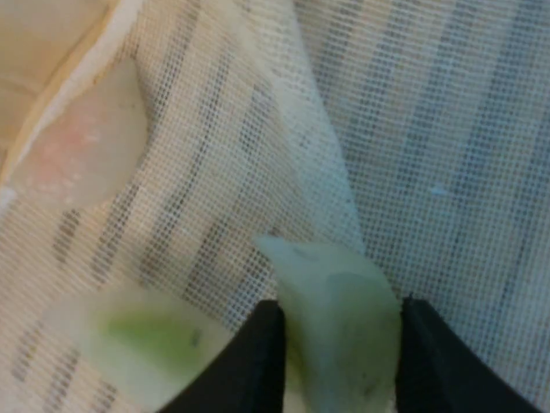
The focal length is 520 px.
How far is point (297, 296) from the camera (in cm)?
11.4
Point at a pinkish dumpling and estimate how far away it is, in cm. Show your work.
Position in the image: (83, 152)
Edges: (39, 204), (143, 97)
Span in the image = sqrt((143 - 39)**2 + (204 - 97)**2) = 149 px
Real span ~ 3.7 cm
Distance = focal length * real span / span in the image = 520 * 3.7 / 149 = 12.9 cm
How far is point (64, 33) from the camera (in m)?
0.131
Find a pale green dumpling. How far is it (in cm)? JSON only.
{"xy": [326, 280], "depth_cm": 11.5}
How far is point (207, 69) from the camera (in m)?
0.129
